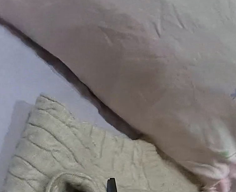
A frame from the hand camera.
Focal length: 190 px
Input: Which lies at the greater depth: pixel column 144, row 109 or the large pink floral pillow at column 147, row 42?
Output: pixel column 144, row 109
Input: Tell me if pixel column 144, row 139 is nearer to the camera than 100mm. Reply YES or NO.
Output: NO.
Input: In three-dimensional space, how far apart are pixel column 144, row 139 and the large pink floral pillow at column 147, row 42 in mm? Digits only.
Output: 122
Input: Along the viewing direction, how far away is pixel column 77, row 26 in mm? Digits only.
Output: 155
